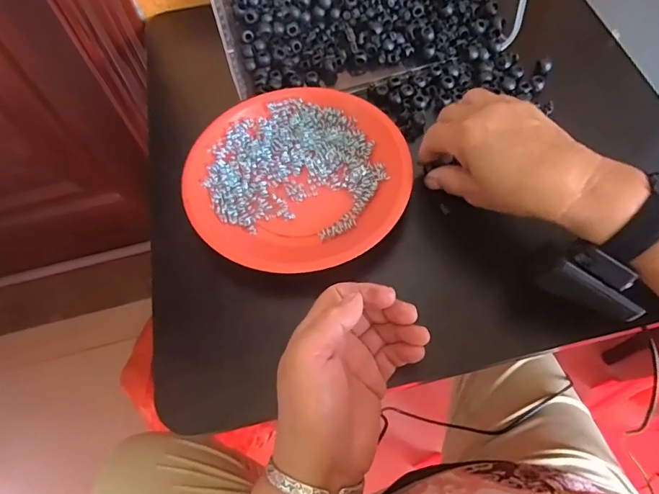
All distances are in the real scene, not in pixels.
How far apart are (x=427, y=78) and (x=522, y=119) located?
16.8 cm

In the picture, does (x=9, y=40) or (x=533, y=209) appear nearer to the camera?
(x=533, y=209)

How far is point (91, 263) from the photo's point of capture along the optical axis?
1.277 metres

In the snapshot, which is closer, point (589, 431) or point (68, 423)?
point (589, 431)

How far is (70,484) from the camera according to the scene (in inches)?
49.72

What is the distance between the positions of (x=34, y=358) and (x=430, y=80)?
130.6 cm

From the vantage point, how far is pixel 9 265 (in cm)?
117.5

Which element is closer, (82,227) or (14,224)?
(14,224)

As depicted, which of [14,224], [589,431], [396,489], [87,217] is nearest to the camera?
[396,489]

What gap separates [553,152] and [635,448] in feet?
1.542

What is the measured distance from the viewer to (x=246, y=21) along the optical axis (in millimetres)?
454

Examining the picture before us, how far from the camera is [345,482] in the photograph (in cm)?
24.6

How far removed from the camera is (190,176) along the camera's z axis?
387mm

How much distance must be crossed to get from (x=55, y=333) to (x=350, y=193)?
3.971ft

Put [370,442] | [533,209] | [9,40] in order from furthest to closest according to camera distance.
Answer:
[9,40], [533,209], [370,442]

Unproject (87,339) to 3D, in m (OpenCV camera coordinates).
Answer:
(-0.716, 0.274, 1.297)

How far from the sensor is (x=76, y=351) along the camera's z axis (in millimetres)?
1287

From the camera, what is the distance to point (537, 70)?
0.453 meters

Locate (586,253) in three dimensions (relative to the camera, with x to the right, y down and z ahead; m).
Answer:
(0.167, 0.004, 0.286)

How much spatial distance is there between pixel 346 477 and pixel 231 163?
0.915ft

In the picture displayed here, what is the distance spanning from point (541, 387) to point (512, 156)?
364mm

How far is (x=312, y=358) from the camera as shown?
24.9cm

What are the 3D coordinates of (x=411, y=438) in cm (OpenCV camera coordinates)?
(18.1, 42.4, 97.2)
